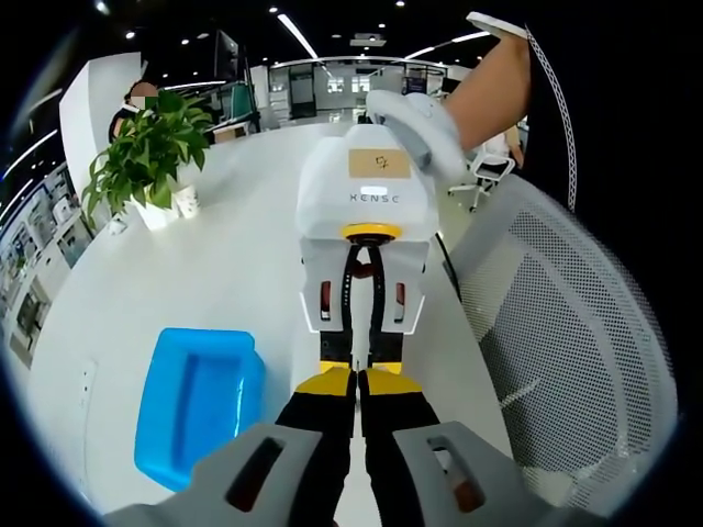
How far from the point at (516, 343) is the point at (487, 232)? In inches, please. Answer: about 5.8 in
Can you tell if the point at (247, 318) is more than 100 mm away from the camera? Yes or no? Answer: yes
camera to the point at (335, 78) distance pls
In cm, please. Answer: about 412.7 cm
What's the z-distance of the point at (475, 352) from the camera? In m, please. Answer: about 0.218 m
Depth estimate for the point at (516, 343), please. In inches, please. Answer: about 8.3 in
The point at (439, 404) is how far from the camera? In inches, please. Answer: about 7.1 in
